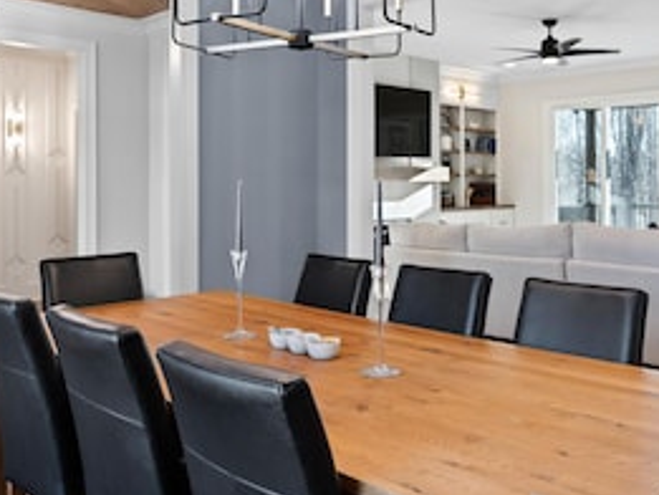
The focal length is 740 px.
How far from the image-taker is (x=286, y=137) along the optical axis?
4.43m

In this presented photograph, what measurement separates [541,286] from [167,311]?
1358mm

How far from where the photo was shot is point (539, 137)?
9230 mm

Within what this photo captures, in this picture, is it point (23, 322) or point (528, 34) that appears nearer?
point (23, 322)

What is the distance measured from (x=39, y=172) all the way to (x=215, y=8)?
3134mm

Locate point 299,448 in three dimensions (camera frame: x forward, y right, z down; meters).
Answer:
(1.19, -0.04, 0.30)

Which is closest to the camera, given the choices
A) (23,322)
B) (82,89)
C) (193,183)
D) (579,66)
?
(23,322)

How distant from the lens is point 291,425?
1177 millimetres

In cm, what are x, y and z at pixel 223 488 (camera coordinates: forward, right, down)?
(138, -18, 42)

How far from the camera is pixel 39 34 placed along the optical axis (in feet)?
18.1

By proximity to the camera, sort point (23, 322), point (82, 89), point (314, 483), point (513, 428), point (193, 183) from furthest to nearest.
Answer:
point (82, 89) → point (193, 183) → point (23, 322) → point (513, 428) → point (314, 483)

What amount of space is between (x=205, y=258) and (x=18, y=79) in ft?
10.8

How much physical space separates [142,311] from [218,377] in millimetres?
1629

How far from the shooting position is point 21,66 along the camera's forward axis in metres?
6.39

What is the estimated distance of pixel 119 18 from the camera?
586 cm

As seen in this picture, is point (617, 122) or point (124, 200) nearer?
point (124, 200)

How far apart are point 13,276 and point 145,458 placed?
17.8 feet

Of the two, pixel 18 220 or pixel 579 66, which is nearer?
pixel 18 220

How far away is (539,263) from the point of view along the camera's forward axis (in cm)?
466

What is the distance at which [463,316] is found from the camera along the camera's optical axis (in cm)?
254

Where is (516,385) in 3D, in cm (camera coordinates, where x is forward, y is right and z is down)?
(179, 45, 33)

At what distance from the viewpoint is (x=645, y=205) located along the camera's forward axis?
8.36m

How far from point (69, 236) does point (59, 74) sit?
140cm
